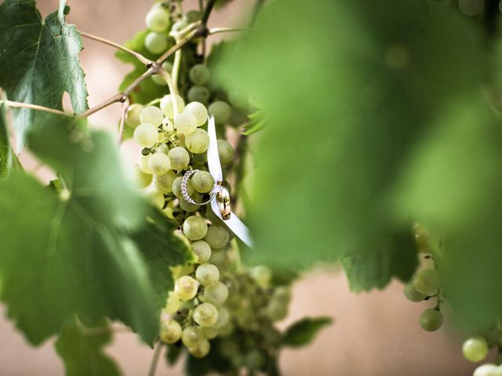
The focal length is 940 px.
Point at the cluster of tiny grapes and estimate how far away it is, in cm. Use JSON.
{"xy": [425, 283], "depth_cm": 51.8}
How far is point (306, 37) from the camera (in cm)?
36.6
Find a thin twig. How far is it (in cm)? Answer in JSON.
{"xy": [118, 47], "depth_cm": 58.6}
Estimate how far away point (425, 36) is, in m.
0.374
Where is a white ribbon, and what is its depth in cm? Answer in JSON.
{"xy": [218, 177], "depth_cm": 49.3}
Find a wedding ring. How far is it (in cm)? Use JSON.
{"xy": [223, 200], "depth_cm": 48.5}
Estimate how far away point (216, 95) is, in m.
0.662
